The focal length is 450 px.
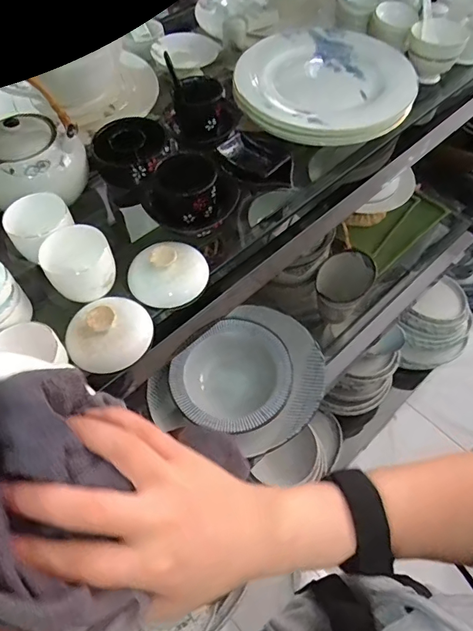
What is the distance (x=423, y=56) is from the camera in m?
0.720

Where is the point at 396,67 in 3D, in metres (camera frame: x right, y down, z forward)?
(0.243, -0.377, 0.691)

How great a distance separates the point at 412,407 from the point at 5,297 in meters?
1.281

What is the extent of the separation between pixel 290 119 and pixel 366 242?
47.5cm

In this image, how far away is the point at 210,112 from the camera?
2.053 ft

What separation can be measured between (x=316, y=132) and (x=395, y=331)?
64.7 centimetres

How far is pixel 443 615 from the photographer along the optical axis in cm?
23.7

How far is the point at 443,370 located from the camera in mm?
1448

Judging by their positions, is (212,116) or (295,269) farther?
(295,269)

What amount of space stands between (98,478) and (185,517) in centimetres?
5.1

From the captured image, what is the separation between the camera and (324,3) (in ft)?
2.632

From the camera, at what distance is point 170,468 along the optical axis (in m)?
0.256

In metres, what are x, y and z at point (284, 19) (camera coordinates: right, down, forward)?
(0.087, -0.538, 0.825)

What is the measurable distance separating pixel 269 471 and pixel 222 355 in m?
0.329

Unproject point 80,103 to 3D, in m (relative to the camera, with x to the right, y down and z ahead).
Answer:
(-0.244, -0.332, 0.710)

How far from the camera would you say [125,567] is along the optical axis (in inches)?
8.99

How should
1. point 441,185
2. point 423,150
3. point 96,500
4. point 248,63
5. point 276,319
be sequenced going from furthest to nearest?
1. point 441,185
2. point 423,150
3. point 276,319
4. point 248,63
5. point 96,500

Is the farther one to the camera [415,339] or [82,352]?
[415,339]

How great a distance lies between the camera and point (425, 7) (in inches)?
27.85

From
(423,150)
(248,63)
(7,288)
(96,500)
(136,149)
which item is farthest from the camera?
(423,150)

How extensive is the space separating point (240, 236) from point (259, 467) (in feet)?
1.691

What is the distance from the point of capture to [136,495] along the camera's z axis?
0.793ft

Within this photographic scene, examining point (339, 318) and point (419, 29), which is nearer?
point (419, 29)
